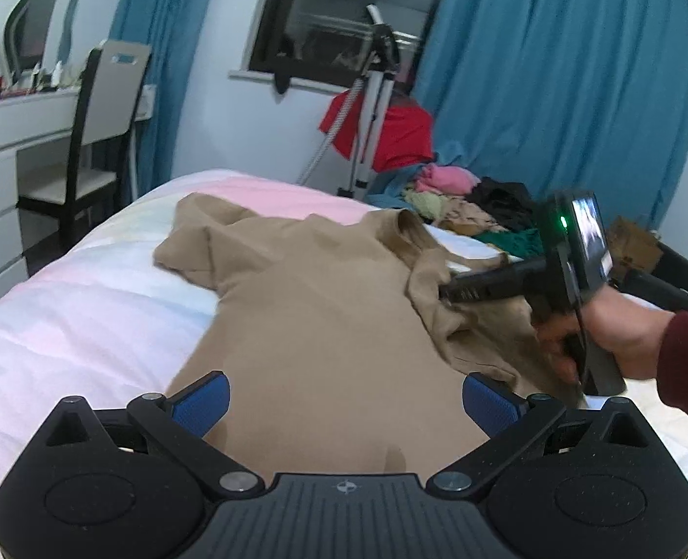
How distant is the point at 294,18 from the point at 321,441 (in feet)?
5.963

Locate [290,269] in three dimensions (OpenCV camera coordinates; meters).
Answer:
(-0.053, -0.010, 0.359)

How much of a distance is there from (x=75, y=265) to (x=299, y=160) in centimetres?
137.3

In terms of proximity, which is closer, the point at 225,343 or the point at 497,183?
the point at 225,343

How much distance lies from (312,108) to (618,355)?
152.0 centimetres

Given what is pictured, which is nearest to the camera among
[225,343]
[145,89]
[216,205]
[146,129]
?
[225,343]

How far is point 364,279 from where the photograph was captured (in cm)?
39.0

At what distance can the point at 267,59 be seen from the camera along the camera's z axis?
145.6 cm

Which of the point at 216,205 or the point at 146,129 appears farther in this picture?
the point at 146,129

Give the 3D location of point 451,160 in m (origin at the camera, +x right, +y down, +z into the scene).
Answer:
(0.445, -0.497, 1.414)

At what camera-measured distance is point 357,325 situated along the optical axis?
12.47 inches

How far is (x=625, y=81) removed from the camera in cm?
117.3

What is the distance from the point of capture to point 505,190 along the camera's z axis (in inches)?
49.65

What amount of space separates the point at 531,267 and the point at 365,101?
2.869 feet

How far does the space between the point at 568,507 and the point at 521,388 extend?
10.93 inches

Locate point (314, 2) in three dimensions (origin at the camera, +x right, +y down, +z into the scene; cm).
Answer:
(-14.5, -132.0, 136.4)

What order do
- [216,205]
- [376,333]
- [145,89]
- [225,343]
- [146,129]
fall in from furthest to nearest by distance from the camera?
1. [146,129]
2. [145,89]
3. [216,205]
4. [376,333]
5. [225,343]

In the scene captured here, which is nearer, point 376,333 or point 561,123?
point 376,333

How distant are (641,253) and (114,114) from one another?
2.227 metres

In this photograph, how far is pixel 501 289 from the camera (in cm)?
27.9

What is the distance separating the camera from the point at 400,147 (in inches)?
47.71

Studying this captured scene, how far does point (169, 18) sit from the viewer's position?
3.900 ft

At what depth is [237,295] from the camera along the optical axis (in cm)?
31.0
